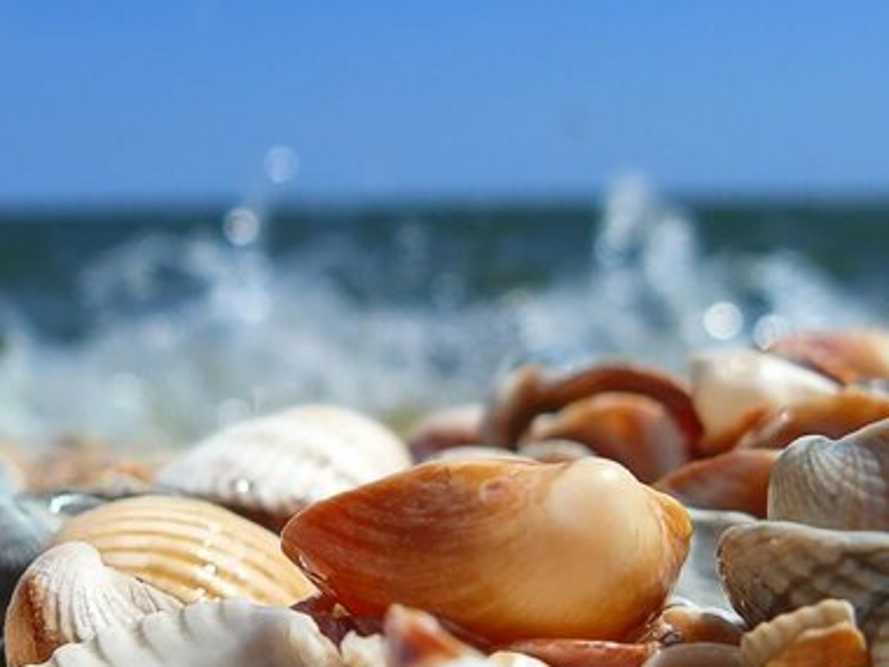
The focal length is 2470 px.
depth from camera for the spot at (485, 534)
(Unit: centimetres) 18.1
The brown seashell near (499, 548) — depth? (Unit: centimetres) 18.0
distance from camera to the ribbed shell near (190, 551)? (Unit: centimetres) 21.1
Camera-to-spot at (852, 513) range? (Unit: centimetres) 18.3
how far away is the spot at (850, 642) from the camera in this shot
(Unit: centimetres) 16.3
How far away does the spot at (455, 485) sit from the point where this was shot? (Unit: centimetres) 18.4
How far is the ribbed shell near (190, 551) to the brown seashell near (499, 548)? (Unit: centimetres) 4.0
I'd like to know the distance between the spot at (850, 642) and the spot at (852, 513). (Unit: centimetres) 2.2
